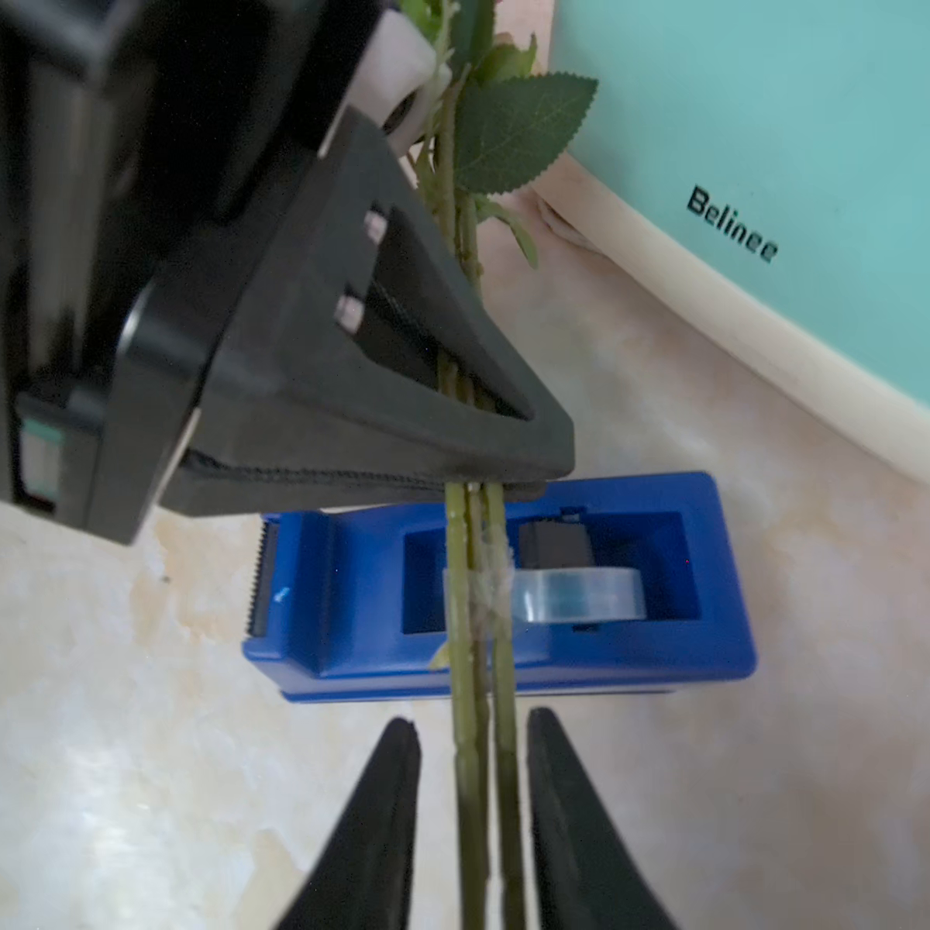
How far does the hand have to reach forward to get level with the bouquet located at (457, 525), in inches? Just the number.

1.1

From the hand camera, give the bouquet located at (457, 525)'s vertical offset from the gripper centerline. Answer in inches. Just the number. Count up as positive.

+1.0

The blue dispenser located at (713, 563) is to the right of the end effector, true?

yes

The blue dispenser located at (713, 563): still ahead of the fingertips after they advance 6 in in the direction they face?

no

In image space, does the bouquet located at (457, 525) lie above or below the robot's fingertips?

above

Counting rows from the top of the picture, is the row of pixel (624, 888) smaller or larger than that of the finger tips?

larger

